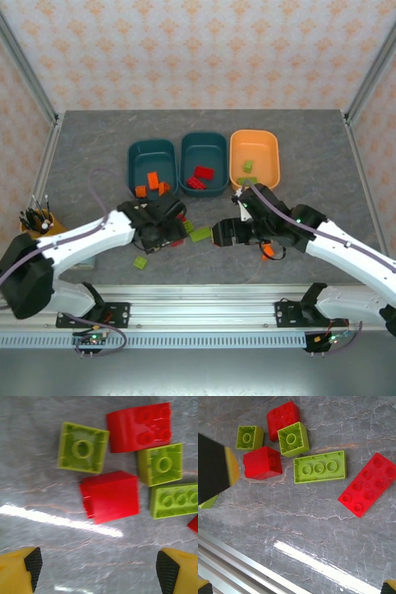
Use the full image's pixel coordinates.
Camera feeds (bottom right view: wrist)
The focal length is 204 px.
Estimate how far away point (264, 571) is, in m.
0.297
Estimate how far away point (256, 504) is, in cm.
30.0
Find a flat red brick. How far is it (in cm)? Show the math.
Pixel: (370, 485)
Edge pixels: (348, 509), (390, 461)
Apparent span = sqrt((390 - 348)**2 + (509 - 461)**2) = 64 px
True span ~ 6.3 cm
Depth = focal length * true span / apparent span = 204 * 6.3 / 64 = 20.1 cm
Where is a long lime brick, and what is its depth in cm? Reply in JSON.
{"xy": [320, 468], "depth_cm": 24.6}
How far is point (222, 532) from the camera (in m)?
0.333
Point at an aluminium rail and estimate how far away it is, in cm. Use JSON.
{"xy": [247, 581], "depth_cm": 31.3}
